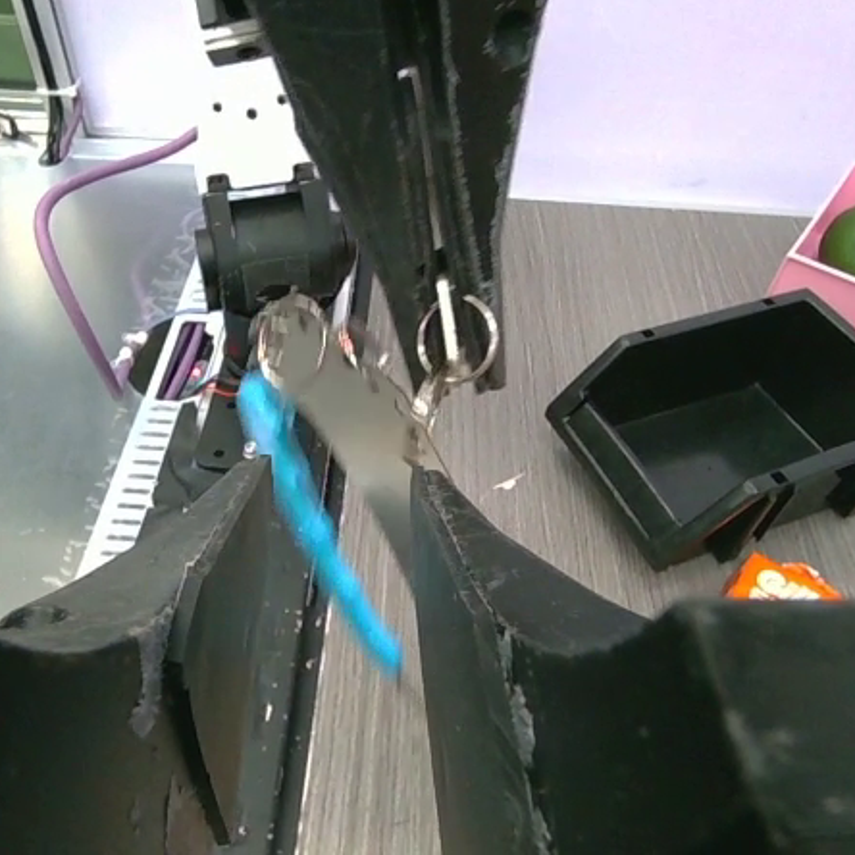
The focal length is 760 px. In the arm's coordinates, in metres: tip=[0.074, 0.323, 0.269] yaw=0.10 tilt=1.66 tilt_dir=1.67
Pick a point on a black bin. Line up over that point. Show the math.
Black bin: at (730, 422)
Spot straight below the gripper: (333, 840)
Error right in the image ≈ 0.257 m
Error up in the image ≈ 0.242 m
Image right, in the arm's axes = (cos(yaw), sin(yaw)) = (cos(0.10), sin(0.10)) = (0.995, 0.100)
Image up, in the arm's axes = (-sin(yaw), cos(yaw)) = (-0.100, 0.995)
Move = error right × image right + error up × image up = 0.257 × (0.995, 0.100) + 0.242 × (-0.100, 0.995) = (0.232, 0.266) m
Goal = tip + move = (0.074, 0.323) + (0.232, 0.266) = (0.306, 0.589) m
Distance to move = √(0.232² + 0.266²) = 0.353 m
Lined up to begin with (within 0.02 m)? 0.353 ≥ 0.02, so no
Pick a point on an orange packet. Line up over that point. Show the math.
Orange packet: at (765, 580)
Spot straight below the gripper: (333, 840)
Error right in the image ≈ 0.223 m
Error up in the image ≈ 0.113 m
Image right, in the arm's axes = (cos(yaw), sin(yaw)) = (cos(0.10), sin(0.10)) = (0.995, 0.100)
Image up, in the arm's axes = (-sin(yaw), cos(yaw)) = (-0.100, 0.995)
Move = error right × image right + error up × image up = 0.223 × (0.995, 0.100) + 0.113 × (-0.100, 0.995) = (0.211, 0.135) m
Goal = tip + move = (0.074, 0.323) + (0.211, 0.135) = (0.285, 0.458) m
Distance to move = √(0.211² + 0.135²) = 0.250 m
Lined up to begin with (within 0.02 m)? 0.250 ≥ 0.02, so no
